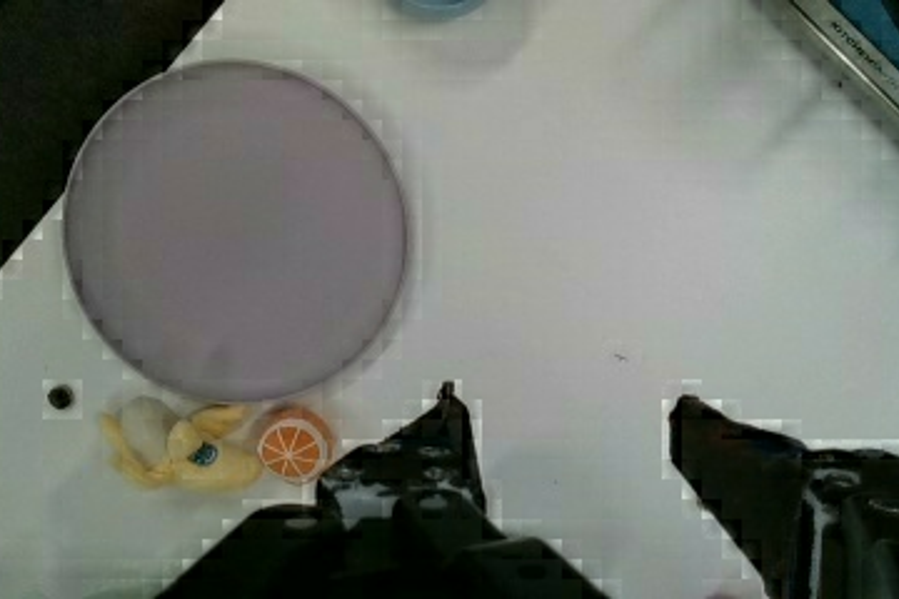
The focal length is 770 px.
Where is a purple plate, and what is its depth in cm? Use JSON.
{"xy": [235, 228], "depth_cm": 53.0}
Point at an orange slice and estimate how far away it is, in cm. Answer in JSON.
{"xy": [295, 445], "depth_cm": 53.5}
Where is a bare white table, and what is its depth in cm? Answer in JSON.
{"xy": [633, 225], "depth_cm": 56.5}
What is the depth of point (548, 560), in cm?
8.8
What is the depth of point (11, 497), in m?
0.545
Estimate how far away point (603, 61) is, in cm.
56.2
